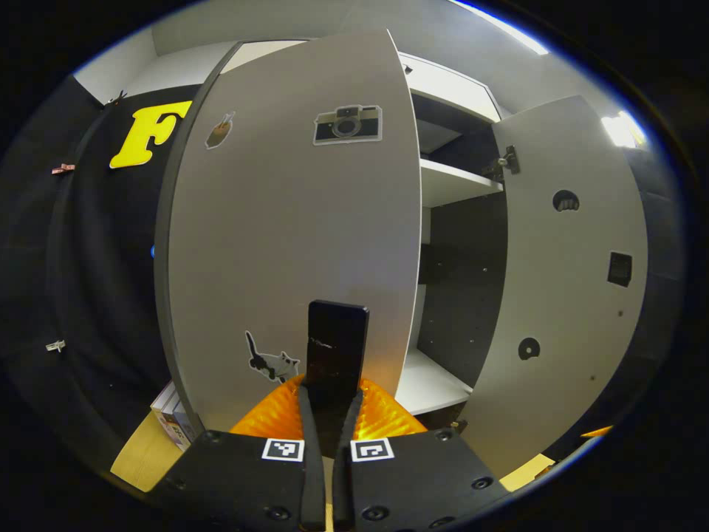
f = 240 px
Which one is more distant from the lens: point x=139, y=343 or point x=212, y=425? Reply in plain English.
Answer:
Point x=139, y=343 is further away.
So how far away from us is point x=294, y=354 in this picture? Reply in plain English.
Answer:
0.147 metres.
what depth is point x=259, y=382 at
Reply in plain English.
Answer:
Close to 0.149 metres.
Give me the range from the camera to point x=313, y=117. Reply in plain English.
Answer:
Maybe 0.153 metres.
